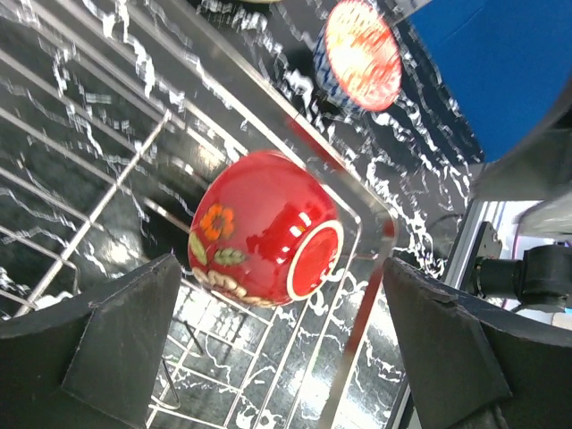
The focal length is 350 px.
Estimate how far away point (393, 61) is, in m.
0.406
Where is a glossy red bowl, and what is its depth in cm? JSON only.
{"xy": [266, 234], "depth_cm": 20.4}
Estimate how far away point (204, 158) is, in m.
0.314
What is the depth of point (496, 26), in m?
0.481
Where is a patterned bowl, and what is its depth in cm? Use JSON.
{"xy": [356, 51], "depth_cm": 41.4}
